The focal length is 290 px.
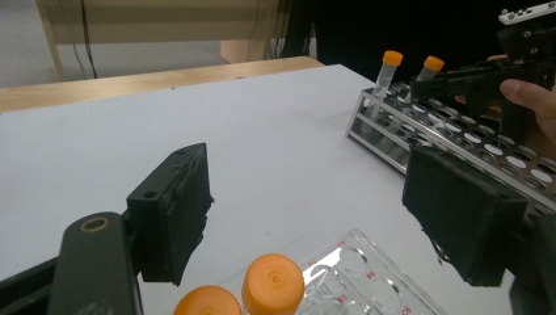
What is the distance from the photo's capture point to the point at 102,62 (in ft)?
6.420

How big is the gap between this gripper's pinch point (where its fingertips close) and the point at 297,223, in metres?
0.173

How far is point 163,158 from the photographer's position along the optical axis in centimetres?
30.9

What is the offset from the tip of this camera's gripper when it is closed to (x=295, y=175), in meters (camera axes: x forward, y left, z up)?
(0.217, -0.011, -0.018)

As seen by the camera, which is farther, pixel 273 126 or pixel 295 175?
pixel 273 126

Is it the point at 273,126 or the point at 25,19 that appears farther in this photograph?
the point at 25,19

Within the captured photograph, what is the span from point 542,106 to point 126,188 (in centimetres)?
40.9

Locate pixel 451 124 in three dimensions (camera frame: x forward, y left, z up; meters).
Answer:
(0.342, -0.210, 0.041)

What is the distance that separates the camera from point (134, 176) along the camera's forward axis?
281 mm

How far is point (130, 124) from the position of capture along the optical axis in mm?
345

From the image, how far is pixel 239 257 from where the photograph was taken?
23.5 cm

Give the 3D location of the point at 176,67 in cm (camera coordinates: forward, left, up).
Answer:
(211.1, 75.6, 66.9)

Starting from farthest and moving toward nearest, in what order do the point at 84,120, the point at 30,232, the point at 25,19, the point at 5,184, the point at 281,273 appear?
the point at 25,19 > the point at 84,120 > the point at 5,184 > the point at 30,232 > the point at 281,273

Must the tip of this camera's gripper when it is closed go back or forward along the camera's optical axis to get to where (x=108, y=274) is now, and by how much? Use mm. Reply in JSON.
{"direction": "back", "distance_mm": 62}

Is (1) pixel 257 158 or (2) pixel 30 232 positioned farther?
(1) pixel 257 158

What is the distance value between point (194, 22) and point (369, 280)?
167.4 cm

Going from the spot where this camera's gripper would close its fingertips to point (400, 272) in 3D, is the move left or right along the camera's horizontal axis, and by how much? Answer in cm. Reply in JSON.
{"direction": "right", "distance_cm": 6.2}

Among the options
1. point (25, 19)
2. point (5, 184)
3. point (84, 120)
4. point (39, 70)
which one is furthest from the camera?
point (25, 19)

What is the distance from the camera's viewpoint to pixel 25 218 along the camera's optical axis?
22.5cm

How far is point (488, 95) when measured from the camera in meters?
0.304

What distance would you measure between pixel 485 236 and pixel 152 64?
7.648ft

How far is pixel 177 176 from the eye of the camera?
75mm

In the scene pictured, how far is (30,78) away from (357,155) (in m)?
2.051

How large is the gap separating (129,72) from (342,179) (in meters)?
2.001

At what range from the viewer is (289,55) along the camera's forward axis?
63.72 inches

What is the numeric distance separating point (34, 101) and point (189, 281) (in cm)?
34.6

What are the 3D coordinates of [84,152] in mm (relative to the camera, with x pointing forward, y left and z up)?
(293, 200, 5)
